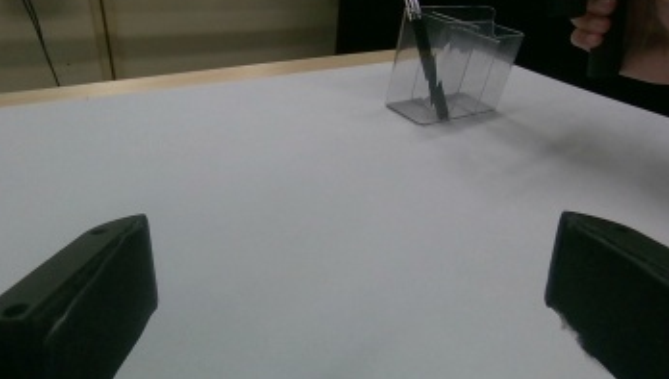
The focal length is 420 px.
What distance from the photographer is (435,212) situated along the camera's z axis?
302mm

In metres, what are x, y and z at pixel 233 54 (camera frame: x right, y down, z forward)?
(-0.400, -0.530, 1.638)

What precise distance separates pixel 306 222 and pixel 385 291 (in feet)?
0.232

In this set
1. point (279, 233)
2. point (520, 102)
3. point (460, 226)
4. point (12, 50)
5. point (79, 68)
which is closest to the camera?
point (279, 233)

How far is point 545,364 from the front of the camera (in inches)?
8.11

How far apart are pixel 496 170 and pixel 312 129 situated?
0.166 metres

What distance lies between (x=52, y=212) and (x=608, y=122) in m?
0.565

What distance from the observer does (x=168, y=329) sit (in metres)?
0.188

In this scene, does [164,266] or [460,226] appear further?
[460,226]

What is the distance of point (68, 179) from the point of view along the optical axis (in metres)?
0.272

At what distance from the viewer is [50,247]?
220 mm

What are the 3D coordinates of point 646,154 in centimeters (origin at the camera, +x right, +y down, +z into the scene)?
(31.8, -3.5, 44.3)

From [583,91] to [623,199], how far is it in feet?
0.973

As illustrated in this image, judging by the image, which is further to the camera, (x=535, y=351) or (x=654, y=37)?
(x=654, y=37)

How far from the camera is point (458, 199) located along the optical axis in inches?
12.67

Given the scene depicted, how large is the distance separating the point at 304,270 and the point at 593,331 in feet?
0.547

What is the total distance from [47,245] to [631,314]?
0.257m

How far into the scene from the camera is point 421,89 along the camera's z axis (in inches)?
16.44

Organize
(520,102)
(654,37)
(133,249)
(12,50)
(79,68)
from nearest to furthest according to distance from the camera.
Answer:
1. (133,249)
2. (654,37)
3. (520,102)
4. (12,50)
5. (79,68)

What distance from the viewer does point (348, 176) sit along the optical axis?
1.076 feet

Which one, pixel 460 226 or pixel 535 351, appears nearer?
pixel 535 351

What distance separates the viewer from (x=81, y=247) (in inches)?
2.86

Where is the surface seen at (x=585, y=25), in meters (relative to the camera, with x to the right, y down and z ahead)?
(0.218, -0.143, 0.380)
